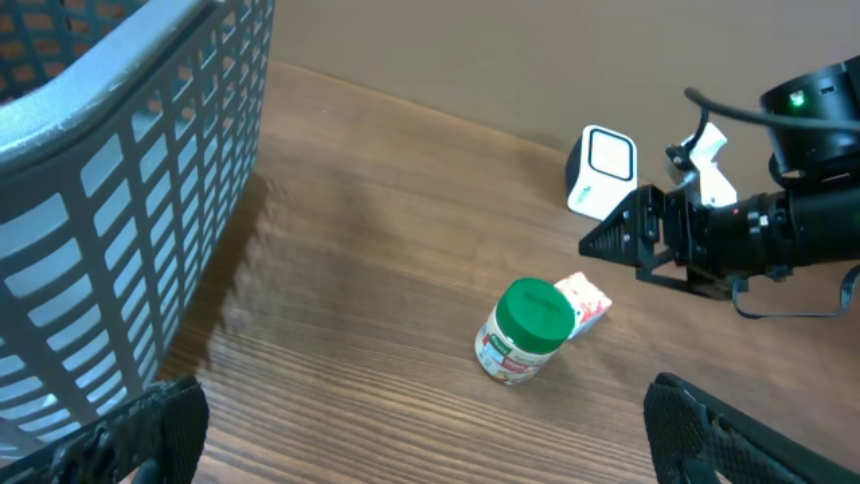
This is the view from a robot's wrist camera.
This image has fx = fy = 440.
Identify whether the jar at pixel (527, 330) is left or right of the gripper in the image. right
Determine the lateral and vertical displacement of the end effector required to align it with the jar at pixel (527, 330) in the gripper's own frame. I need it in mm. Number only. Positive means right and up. (80, -151)
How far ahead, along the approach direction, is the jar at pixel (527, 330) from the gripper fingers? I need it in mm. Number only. 221
